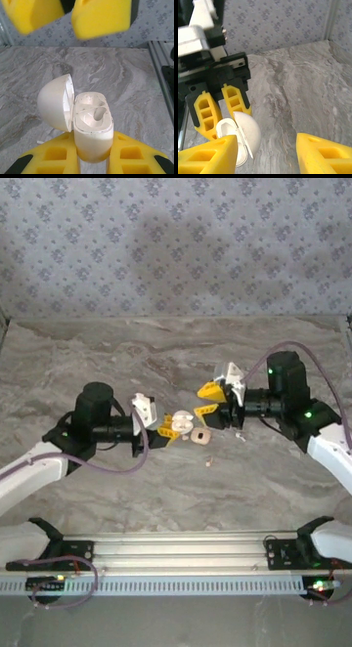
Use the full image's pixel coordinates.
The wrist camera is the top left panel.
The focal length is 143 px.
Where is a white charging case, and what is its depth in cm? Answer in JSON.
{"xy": [93, 123], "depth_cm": 7.3}
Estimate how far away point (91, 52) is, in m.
0.609
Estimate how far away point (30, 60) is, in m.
0.581
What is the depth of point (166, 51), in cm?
58.7
